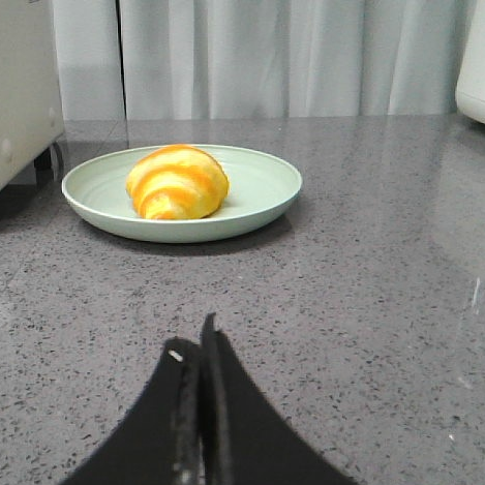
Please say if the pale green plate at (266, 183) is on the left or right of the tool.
right
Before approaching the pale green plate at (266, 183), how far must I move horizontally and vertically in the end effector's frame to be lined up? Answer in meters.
right: 0.064, down: 0.045
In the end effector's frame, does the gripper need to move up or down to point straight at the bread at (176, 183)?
down
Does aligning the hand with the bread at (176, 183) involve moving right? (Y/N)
N
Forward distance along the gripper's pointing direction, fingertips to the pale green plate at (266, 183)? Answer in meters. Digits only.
0.345
